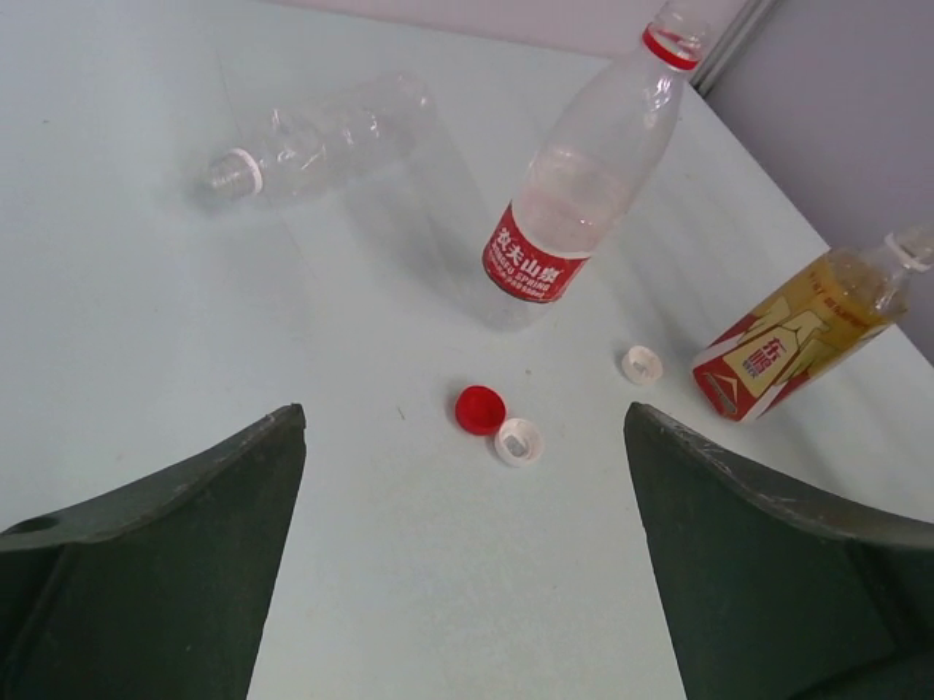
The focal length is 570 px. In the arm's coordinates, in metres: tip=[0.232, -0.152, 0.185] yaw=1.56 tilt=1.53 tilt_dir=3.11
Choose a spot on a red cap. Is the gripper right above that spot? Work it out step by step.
Red cap: at (477, 409)
Going straight down, the gripper lands at: (343, 593)
Gap right in the image ~ 0.072 m
Gap up in the image ~ 0.119 m
Image right, in the arm's axes = (cos(yaw), sin(yaw)) = (cos(1.56), sin(1.56)) = (0.011, 1.000)
Image up, in the arm's axes = (-sin(yaw), cos(yaw)) = (-1.000, 0.011)
Move = gap right * image right + gap up * image up = 0.072 * (0.011, 1.000) + 0.119 * (-1.000, 0.011) = (-0.118, 0.073) m
Target = tip + move = (0.232, -0.152) + (-0.118, 0.073) = (0.114, -0.079) m
Length of the move = sqrt((-0.118)**2 + 0.073**2) = 0.139 m
Lined up (within 0.02 m)? 0.139 >= 0.02, so no
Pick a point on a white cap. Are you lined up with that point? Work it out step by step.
White cap: at (520, 445)
Going straight down, the gripper lands at: (343, 593)
Gap right in the image ~ 0.104 m
Gap up in the image ~ 0.101 m
Image right, in the arm's axes = (cos(yaw), sin(yaw)) = (cos(1.56), sin(1.56)) = (0.011, 1.000)
Image up, in the arm's axes = (-sin(yaw), cos(yaw)) = (-1.000, 0.011)
Move = gap right * image right + gap up * image up = 0.104 * (0.011, 1.000) + 0.101 * (-1.000, 0.011) = (-0.100, 0.105) m
Target = tip + move = (0.232, -0.152) + (-0.100, 0.105) = (0.132, -0.047) m
Length of the move = sqrt((-0.100)**2 + 0.105**2) = 0.145 m
Lined up (within 0.02 m)? 0.145 >= 0.02, so no
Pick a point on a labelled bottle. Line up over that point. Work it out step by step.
Labelled bottle: at (848, 295)
Going straight down, the gripper lands at: (343, 593)
Gap right in the image ~ 0.281 m
Gap up in the image ~ 0.174 m
Image right, in the arm's axes = (cos(yaw), sin(yaw)) = (cos(1.56), sin(1.56)) = (0.011, 1.000)
Image up, in the arm's axes = (-sin(yaw), cos(yaw)) = (-1.000, 0.011)
Move = gap right * image right + gap up * image up = 0.281 * (0.011, 1.000) + 0.174 * (-1.000, 0.011) = (-0.171, 0.283) m
Target = tip + move = (0.232, -0.152) + (-0.171, 0.283) = (0.061, 0.131) m
Length of the move = sqrt((-0.171)**2 + 0.283**2) = 0.331 m
Lined up before the move (within 0.02 m)? 0.331 >= 0.02, so no
